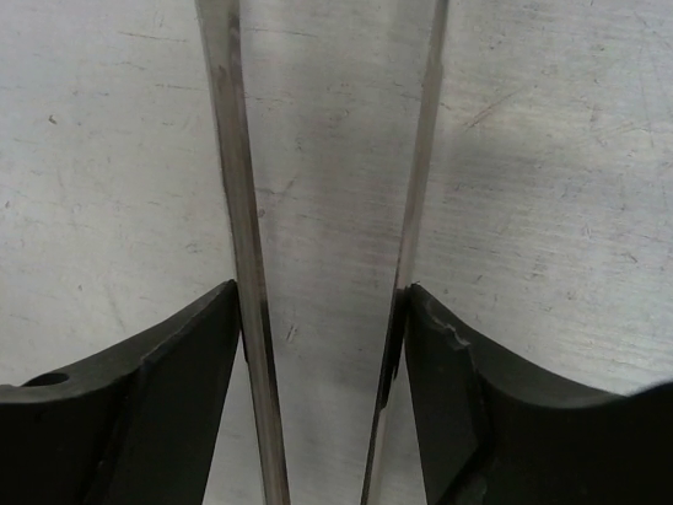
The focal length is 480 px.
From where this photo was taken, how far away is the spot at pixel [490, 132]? 5.8 inches
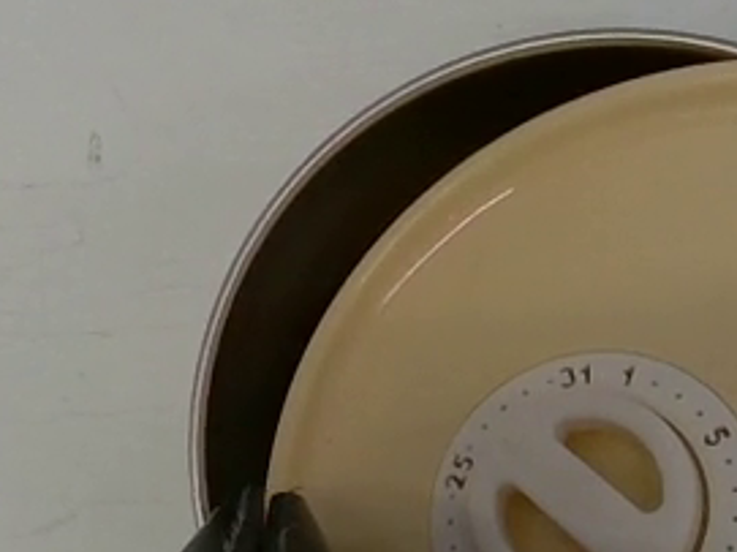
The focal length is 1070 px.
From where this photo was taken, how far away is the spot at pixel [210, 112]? 9.1 inches
